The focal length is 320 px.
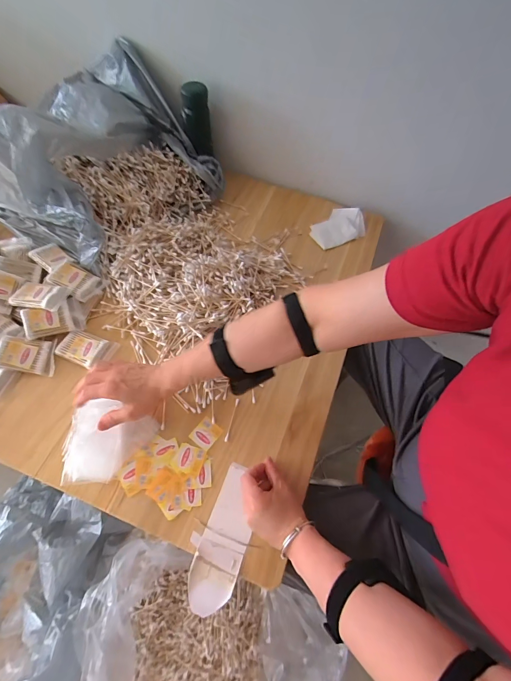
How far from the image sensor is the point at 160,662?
62.9 centimetres

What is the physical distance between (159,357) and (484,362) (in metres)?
0.449

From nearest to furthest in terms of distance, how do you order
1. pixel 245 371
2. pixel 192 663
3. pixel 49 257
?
pixel 245 371, pixel 49 257, pixel 192 663

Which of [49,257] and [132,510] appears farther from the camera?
[49,257]

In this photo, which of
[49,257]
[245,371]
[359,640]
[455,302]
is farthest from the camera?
[49,257]

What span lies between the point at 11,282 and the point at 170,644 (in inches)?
29.65

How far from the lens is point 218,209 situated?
0.651 m

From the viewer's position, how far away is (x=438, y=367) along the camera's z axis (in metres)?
0.516

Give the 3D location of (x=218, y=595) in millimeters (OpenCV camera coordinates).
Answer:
(-47, 322, 400)

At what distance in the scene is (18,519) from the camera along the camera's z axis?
0.676 meters

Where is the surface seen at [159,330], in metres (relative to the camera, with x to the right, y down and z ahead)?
(-0.160, -0.016, 0.530)

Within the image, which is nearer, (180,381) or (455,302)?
(455,302)

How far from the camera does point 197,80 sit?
54.7 centimetres

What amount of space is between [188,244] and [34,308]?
279mm

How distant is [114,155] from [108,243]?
0.163 m

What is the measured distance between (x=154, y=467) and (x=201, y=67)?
0.630 metres

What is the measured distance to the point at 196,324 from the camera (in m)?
0.528

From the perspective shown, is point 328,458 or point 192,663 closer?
point 192,663

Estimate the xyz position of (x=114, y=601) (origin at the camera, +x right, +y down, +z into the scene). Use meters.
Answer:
(-0.260, 0.482, 0.585)

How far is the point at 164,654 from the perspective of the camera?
63.2 cm

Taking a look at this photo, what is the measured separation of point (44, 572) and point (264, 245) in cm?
79.4

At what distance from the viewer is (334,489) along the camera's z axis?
50.6 cm

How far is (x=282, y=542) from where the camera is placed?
1.327 ft
